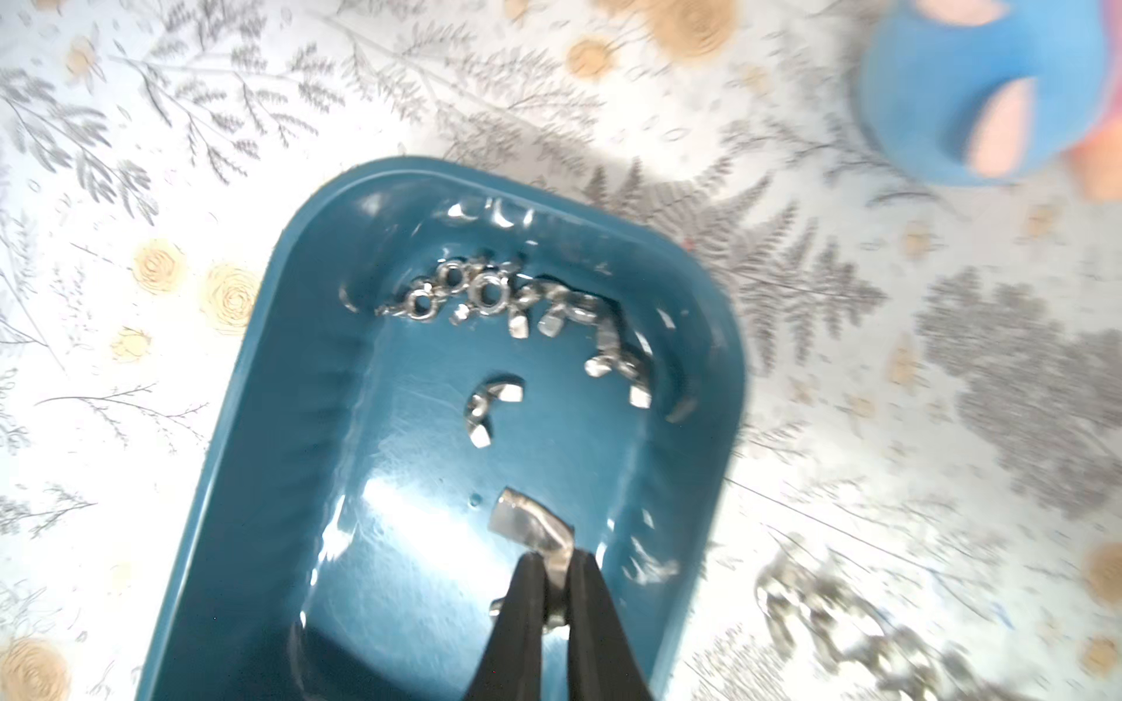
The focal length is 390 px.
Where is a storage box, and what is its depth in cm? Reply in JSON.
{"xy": [266, 455], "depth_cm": 15.2}
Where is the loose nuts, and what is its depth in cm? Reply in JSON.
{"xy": [515, 301], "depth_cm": 18.4}
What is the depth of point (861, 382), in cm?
19.4
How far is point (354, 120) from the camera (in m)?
0.196
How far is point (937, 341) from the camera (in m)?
0.194
